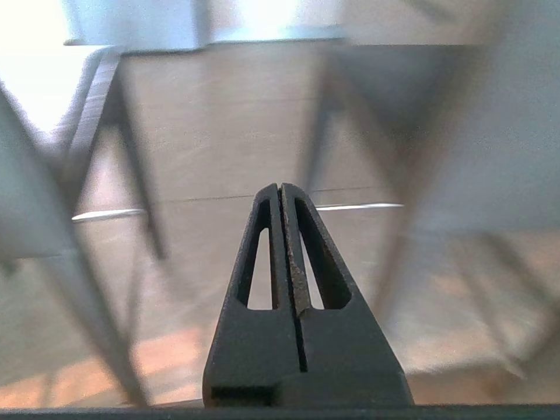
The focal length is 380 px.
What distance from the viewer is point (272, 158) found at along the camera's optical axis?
140.2 cm

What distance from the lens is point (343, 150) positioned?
1.48 meters

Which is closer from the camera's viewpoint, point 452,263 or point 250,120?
point 452,263

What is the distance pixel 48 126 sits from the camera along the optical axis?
425 millimetres

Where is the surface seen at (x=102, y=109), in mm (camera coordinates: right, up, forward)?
(-239, 135, 490)

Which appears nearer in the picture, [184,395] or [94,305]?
[94,305]

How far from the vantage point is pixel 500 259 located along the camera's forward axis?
1.13 metres

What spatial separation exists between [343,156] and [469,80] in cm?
115.6

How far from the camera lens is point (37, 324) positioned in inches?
33.91

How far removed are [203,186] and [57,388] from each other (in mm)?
716

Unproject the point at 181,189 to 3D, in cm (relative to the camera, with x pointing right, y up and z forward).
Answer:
(-33.1, 7.0, 125.0)

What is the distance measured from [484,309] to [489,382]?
0.20m

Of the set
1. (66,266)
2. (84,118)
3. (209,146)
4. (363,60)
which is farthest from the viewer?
(209,146)

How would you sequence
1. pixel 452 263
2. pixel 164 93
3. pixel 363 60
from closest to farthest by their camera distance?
1. pixel 363 60
2. pixel 452 263
3. pixel 164 93

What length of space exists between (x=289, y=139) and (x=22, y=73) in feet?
3.46

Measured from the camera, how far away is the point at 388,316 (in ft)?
1.71

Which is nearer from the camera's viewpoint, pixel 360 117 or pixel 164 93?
pixel 360 117

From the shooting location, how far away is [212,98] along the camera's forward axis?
5.555 feet

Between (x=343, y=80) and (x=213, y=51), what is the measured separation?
1.69 meters

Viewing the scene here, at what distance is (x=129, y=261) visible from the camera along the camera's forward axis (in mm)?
1024

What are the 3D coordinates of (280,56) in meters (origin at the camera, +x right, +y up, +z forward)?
(0.003, 0.833, 2.048)

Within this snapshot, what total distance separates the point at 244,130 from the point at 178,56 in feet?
2.66

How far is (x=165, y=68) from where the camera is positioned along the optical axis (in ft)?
6.24
